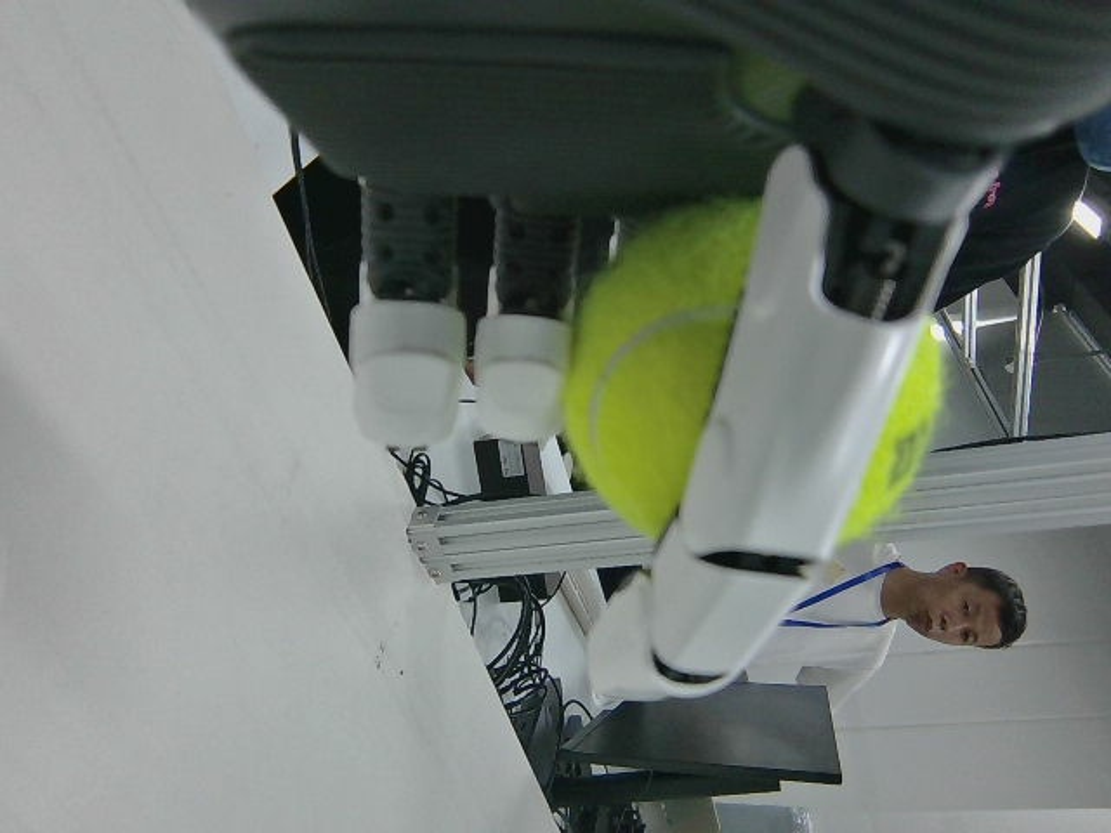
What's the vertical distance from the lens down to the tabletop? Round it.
31 cm
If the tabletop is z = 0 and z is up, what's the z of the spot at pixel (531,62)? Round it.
29 cm
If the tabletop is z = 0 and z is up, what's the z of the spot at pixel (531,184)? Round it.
28 cm
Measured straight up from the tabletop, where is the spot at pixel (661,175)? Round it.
30 cm
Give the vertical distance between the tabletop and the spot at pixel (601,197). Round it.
29 cm
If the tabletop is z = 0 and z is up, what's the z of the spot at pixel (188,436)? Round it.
0 cm
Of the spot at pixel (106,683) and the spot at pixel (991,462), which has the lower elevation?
the spot at pixel (106,683)
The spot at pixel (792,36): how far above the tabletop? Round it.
31 cm
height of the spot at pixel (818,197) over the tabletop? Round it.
31 cm
